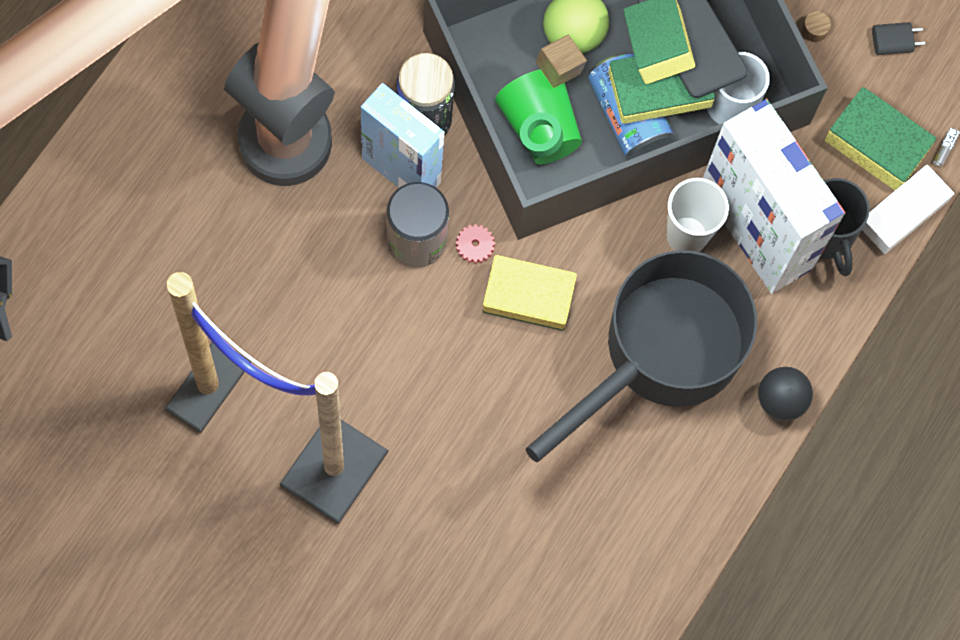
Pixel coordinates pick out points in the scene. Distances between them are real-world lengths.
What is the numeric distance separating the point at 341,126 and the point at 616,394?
19.65 inches

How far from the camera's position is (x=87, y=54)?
231.7cm

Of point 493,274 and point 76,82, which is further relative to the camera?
point 76,82

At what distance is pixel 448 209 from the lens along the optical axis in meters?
2.727

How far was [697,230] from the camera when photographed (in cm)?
284.1

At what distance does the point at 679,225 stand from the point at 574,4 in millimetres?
318

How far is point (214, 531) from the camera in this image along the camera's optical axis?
2.714m

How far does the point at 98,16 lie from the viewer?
2297 mm

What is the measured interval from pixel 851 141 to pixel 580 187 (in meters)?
0.361

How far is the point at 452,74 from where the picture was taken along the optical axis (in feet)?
9.070

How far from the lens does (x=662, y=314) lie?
9.213ft

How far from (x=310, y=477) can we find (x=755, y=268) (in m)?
0.603

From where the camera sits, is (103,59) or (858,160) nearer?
(858,160)

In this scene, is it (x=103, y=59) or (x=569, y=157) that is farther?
(x=103, y=59)

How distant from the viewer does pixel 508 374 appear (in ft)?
9.130

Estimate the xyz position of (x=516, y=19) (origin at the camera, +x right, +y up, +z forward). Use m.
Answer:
(0.046, 0.380, 2.913)

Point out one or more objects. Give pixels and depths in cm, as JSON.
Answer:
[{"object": "cube", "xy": [561, 61], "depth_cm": 276.5}, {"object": "sponge", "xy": [658, 39], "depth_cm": 275.9}]

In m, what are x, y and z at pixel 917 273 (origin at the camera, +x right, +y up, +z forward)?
(0.710, 0.075, 3.742)
